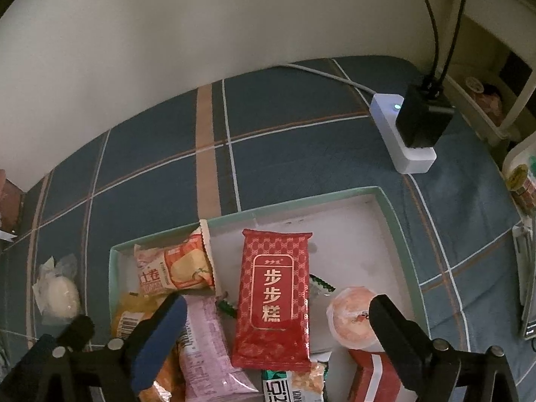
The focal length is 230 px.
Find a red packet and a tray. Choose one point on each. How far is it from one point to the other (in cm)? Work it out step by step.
Red packet: at (272, 326), depth ≈ 16.3 cm
Tray: at (354, 224), depth ≈ 22.0 cm
Difference across the image ≈ 11.1 cm
Depth difference = 22.0 - 16.3 = 5.7 cm
Straight-line distance = √(difference across the image² + depth difference²) = √(11.1² + 5.7²) = 12.5 cm
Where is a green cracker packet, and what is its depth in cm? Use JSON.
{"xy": [293, 396], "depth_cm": 14.6}
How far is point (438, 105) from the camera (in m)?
0.157
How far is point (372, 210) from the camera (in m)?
0.221
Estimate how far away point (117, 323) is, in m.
0.138
